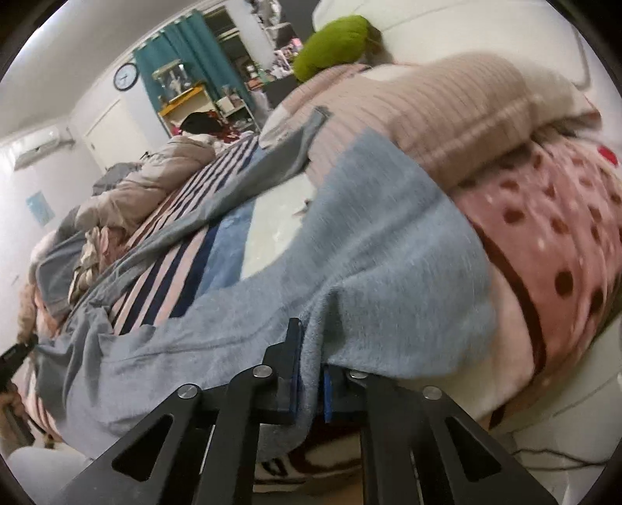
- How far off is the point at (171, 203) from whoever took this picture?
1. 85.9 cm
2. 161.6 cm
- 1
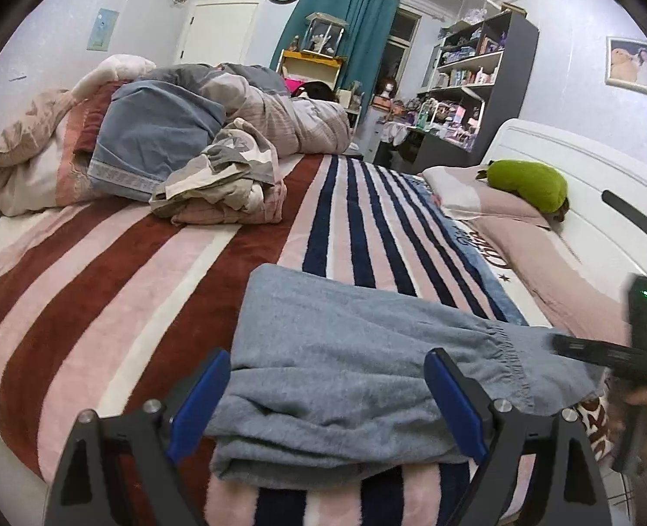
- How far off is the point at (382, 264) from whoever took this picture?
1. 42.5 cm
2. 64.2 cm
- 1
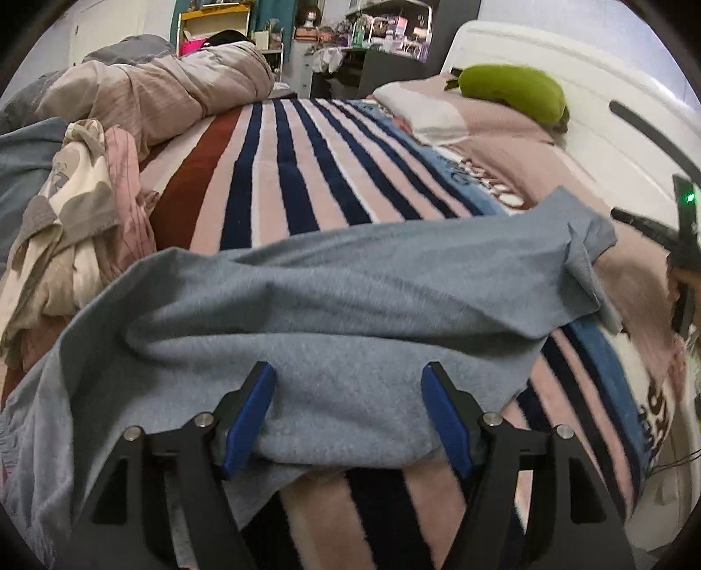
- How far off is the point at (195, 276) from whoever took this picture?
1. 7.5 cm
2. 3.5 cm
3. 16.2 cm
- 3
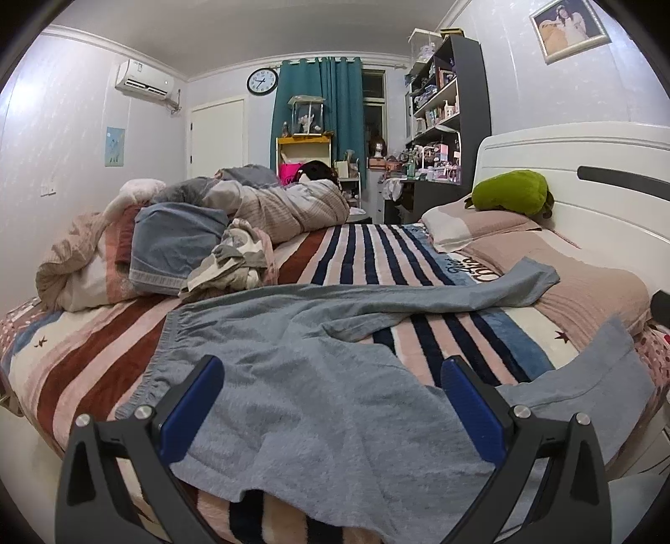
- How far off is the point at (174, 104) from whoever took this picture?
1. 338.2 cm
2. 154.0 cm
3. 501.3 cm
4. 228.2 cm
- 4
